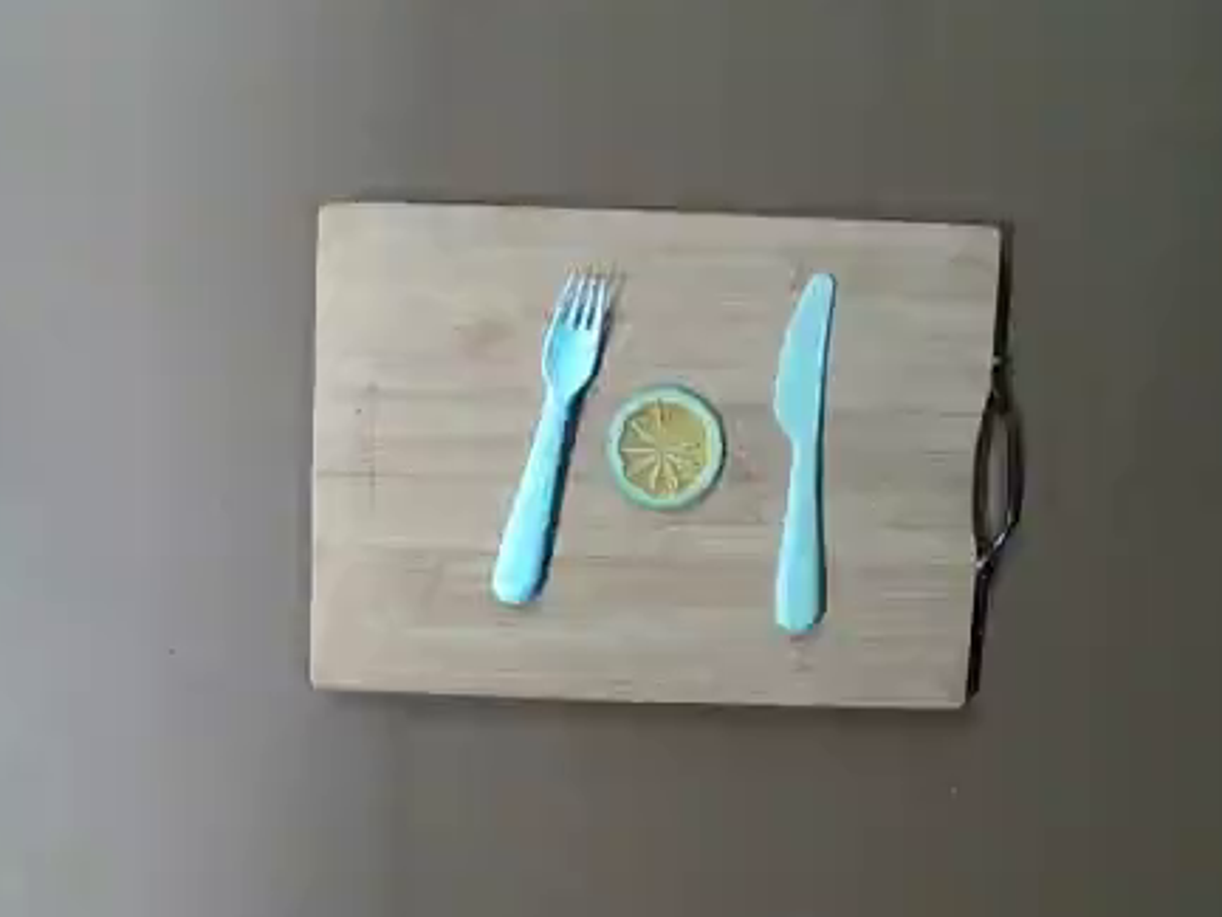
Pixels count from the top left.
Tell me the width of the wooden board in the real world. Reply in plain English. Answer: It measures about 244 mm.
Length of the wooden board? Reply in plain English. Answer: Roughly 357 mm at its longest.
